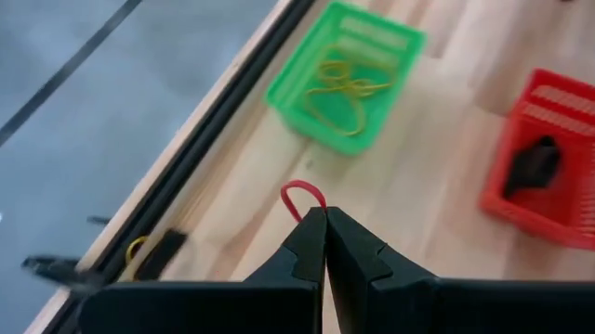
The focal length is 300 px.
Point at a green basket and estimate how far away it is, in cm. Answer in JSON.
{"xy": [366, 37], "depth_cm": 34.0}
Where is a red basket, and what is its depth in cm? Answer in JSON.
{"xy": [548, 207], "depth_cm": 29.6}
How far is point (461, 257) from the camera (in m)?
0.285
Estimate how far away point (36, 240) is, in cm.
120.2
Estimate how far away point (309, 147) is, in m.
0.331
